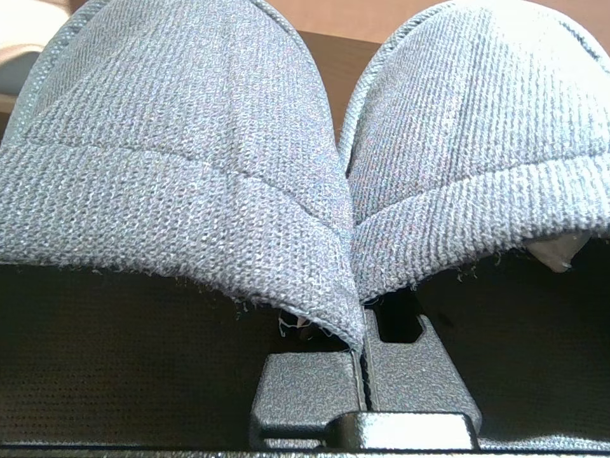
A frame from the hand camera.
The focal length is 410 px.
How far off is the spot at pixel (47, 22) from the spot at pixel (361, 23)?
1. 340 millimeters
2. 171 millimeters
3. 481 millimeters
4. 241 millimeters
3

How far off is the spot at pixel (11, 83) from the spot at pixel (12, 73)?
1. 30 millimeters
2. 16 millimeters
2

How far does the spot at pixel (11, 83) lie from the point of view of this shot?
1. 1107 millimeters
2. 1898 millimeters
3. 377 millimeters
4. 646 millimeters
4

i need the depth for the spot at pixel (47, 22)
1. 408 millimeters
2. 627 millimeters
3. 962 millimeters
2

Let me know the depth of the spot at pixel (12, 73).
1. 638 millimeters
2. 1631 millimeters
3. 2607 millimeters
4. 1020 millimeters
1

